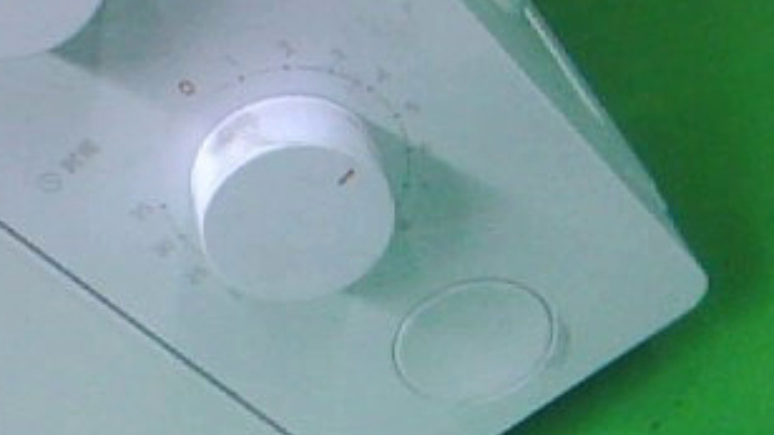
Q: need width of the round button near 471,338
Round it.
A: about 3 centimetres
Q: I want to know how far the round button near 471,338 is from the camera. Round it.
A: about 27 centimetres
